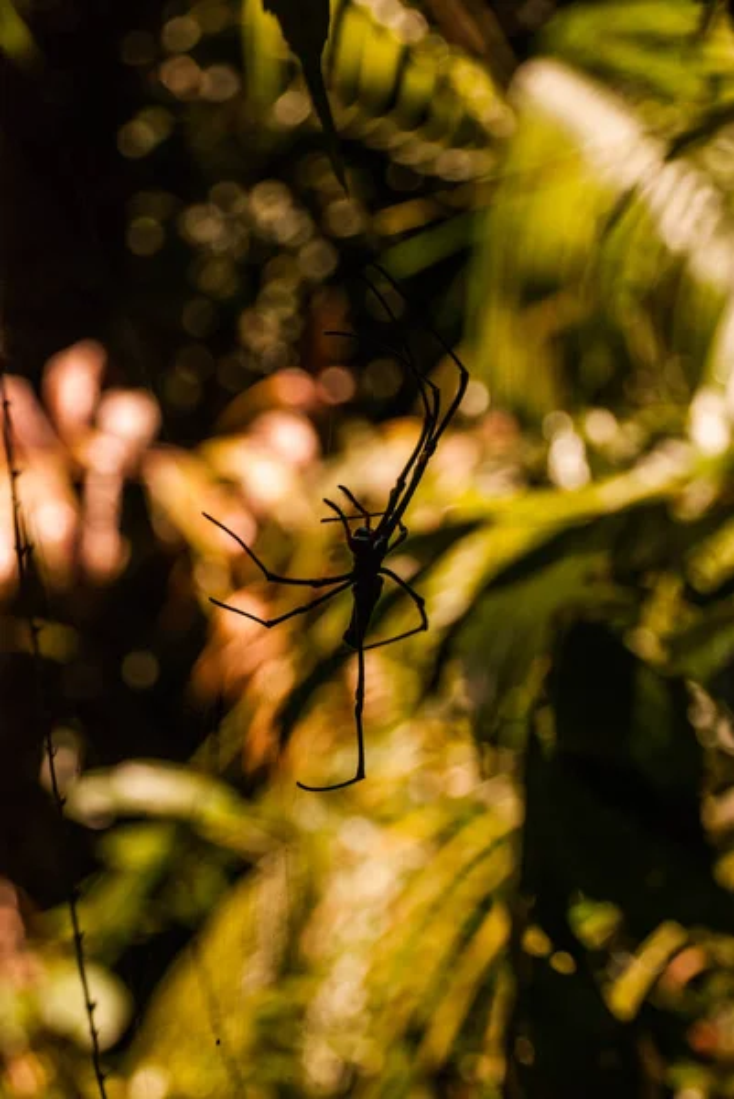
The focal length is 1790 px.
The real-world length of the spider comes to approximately 13.0 cm.
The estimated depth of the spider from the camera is 49.2 cm.
